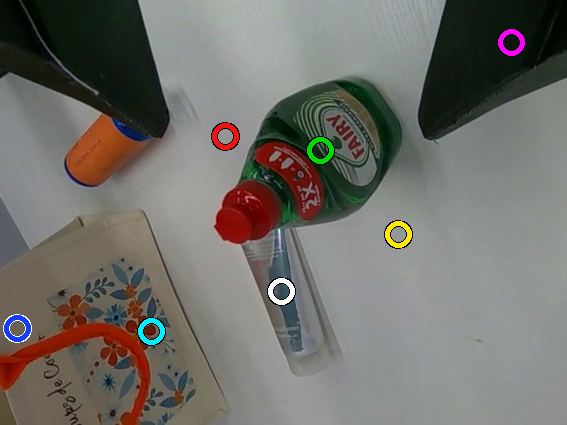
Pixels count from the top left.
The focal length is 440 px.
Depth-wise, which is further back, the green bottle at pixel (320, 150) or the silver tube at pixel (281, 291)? When the green bottle at pixel (320, 150) and the silver tube at pixel (281, 291) are compared by camera distance, the farther is the silver tube.
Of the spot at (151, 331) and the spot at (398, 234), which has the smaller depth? Checking the spot at (151, 331) against the spot at (398, 234), the one with less depth is the spot at (398, 234).
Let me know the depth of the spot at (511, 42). The spot at (511, 42) lies at roughly 0.085 meters from the camera.
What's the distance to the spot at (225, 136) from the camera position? From the lens, the spot at (225, 136) is about 0.453 meters away.
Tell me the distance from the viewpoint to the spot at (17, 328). The spot at (17, 328) appears at a camera distance of 0.432 meters.
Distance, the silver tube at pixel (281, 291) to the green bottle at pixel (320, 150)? Taking depth into account, the silver tube at pixel (281, 291) and the green bottle at pixel (320, 150) are 0.243 meters apart.
